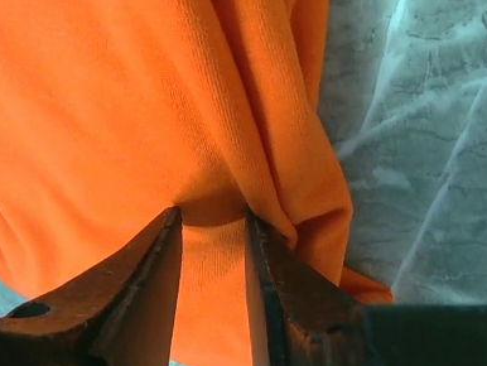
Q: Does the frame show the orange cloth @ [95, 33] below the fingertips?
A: No.
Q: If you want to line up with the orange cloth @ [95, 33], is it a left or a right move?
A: Left.
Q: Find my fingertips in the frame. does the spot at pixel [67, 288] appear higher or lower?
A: Lower.
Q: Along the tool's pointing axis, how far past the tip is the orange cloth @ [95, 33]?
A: 0.025 meters.
